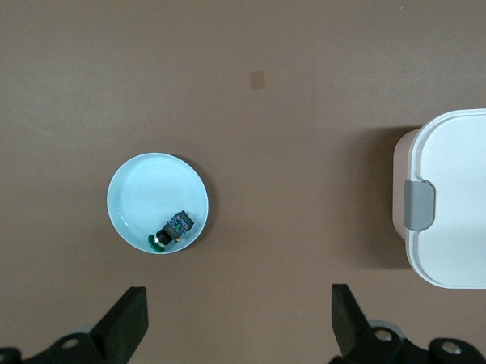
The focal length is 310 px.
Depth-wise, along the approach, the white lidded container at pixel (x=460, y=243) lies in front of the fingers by 23.8 centimeters.
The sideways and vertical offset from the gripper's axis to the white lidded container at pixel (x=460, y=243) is 27.0 centimeters right and 5.0 centimeters down.
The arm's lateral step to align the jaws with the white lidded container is 27.0 centimeters right.
